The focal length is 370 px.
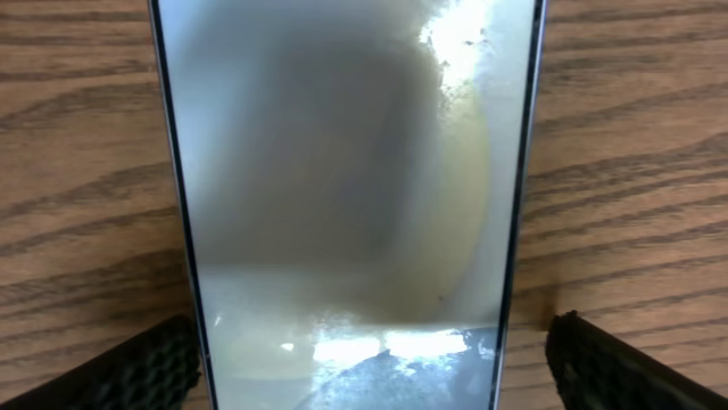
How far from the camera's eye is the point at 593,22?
0.080 m

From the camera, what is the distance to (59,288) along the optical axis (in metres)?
0.094

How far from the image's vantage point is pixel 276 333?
0.318ft

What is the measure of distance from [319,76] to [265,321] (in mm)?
62

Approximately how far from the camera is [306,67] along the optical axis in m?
0.080

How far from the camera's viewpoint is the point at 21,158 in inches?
3.32

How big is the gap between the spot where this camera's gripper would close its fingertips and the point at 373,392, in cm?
2.0

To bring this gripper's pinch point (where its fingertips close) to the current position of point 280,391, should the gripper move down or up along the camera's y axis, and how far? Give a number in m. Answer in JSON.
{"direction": "down", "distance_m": 0.018}

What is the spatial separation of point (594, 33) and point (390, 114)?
0.048 metres

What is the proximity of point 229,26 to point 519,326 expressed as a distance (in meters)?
0.103

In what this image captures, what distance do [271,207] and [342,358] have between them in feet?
0.149

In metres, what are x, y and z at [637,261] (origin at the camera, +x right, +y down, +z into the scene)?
(0.072, 0.015, 0.097)

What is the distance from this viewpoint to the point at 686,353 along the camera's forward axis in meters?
0.106

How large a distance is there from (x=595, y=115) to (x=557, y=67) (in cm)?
1.5

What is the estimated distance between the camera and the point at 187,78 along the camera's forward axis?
8.0 centimetres

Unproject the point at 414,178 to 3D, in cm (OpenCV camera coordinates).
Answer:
(1.2, -0.6, 8.7)

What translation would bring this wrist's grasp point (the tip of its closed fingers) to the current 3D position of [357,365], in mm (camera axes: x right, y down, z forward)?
(-1, 10, 5)

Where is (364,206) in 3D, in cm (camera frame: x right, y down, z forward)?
(0.0, 0.0, 8.8)

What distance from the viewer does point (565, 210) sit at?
92 mm

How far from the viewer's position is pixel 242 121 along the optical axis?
8.3 cm

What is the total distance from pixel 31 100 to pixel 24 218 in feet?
0.093

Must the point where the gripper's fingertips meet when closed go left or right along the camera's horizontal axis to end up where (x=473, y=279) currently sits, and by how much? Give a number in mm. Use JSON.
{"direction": "right", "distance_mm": 29}
